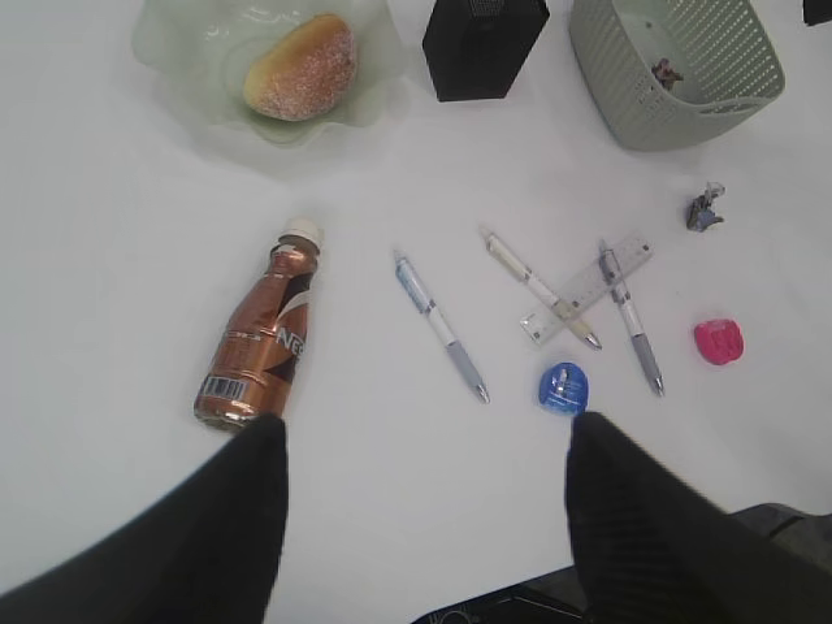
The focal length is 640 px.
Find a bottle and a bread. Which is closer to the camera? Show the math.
Bottle: pixel (247, 384), depth: about 42.1 cm
Bread: pixel (304, 74), depth: about 52.6 cm
Compare the depths: 42.1 < 52.6
Closer to the camera: bottle
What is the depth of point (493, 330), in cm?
54.0
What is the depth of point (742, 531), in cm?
8.0
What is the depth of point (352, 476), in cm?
47.1
